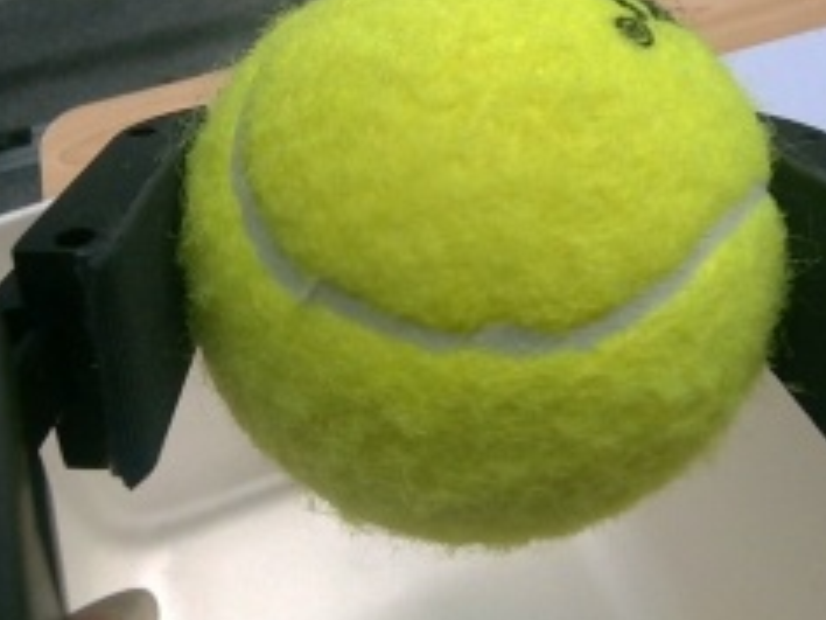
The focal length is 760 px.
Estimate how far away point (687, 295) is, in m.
0.078
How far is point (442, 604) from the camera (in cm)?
24.2
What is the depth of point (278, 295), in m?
0.081
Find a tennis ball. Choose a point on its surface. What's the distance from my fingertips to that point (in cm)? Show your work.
Where the fingertips would meet: at (449, 194), depth ≈ 10.8 cm
Tennis ball: at (481, 253), depth ≈ 7.4 cm
Ahead = object depth − fingertip depth = 7.4 − 10.8 = -3.4 cm
Right of the fingertips ≈ 0.2 cm
Down from the fingertips ≈ 0.7 cm
Total distance = √(ahead² + right² + down²) = √((-3.4)² + 0.2² + 0.7²) = 3.5 cm
